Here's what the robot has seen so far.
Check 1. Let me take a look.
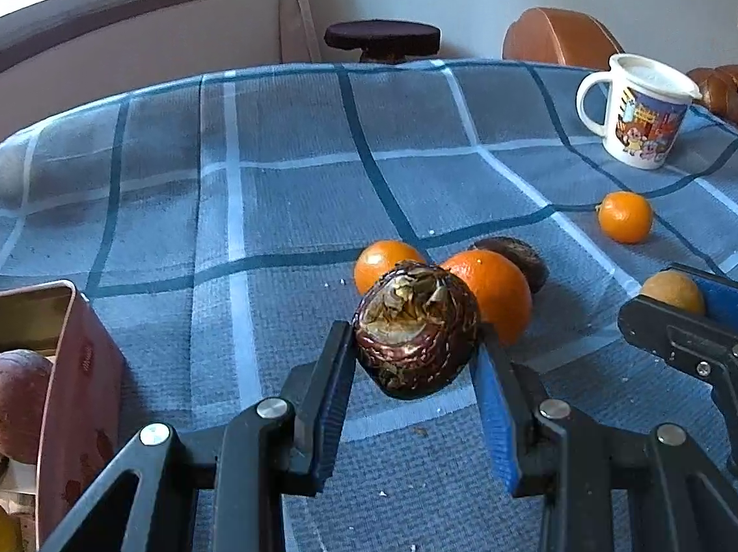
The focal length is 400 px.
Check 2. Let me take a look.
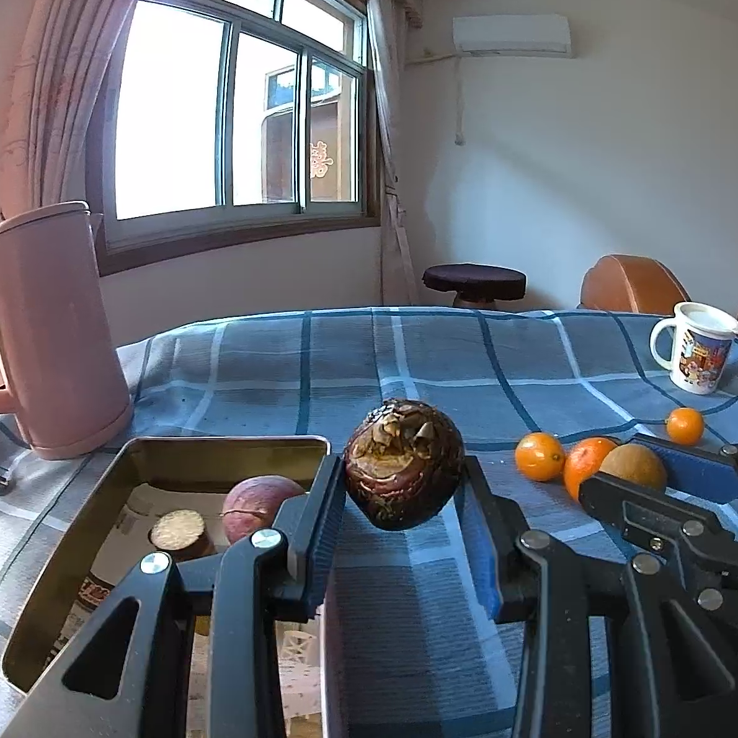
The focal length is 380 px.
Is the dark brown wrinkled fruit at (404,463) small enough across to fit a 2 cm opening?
no
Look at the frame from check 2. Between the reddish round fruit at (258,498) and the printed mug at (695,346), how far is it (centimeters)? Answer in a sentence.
It's about 48.1 cm.
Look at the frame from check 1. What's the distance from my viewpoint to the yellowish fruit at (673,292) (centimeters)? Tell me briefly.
About 11.6 cm from the camera.
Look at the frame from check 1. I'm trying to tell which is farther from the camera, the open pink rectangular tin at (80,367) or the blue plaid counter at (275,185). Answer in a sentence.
The blue plaid counter is farther.
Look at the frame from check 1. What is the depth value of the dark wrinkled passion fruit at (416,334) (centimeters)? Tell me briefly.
Depth: 10.2 cm.
